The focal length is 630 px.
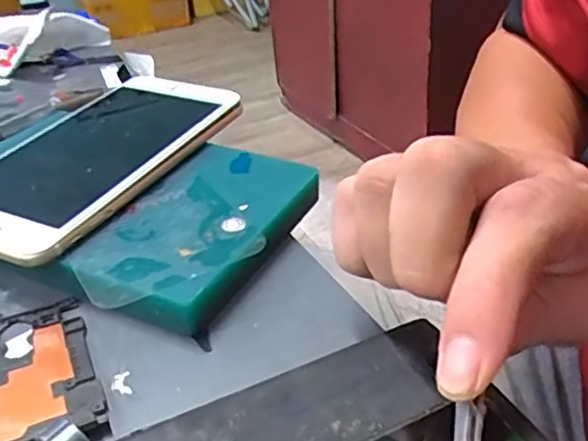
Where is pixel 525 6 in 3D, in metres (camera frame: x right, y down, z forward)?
(0.148, -0.137, 0.407)

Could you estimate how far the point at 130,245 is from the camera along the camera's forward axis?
25.0cm

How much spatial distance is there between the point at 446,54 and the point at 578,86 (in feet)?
3.638

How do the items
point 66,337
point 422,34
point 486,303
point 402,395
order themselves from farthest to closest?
1. point 422,34
2. point 66,337
3. point 402,395
4. point 486,303

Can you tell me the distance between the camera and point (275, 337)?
0.229 m

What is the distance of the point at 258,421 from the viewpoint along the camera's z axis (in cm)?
17.8

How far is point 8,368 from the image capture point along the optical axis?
8.56 inches

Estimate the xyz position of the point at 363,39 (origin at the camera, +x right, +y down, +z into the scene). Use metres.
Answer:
(0.192, -0.497, 1.753)

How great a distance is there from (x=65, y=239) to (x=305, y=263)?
96 millimetres

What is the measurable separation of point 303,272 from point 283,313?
1.07 inches

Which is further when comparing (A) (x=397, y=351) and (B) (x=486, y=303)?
(A) (x=397, y=351)

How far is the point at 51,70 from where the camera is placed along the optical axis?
464 millimetres

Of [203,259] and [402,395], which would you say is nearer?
[402,395]

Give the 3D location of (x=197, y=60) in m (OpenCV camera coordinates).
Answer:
(-0.400, -0.665, 2.656)

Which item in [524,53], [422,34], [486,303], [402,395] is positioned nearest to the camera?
[486,303]

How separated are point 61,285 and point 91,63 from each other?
27.4 centimetres

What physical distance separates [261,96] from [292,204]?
1.994m

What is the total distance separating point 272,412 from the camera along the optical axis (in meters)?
0.180

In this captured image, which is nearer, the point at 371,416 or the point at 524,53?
the point at 371,416

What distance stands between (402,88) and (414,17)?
0.206 meters

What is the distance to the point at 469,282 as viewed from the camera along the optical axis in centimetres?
16.4

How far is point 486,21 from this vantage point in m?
1.513

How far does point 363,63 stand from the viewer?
5.875ft
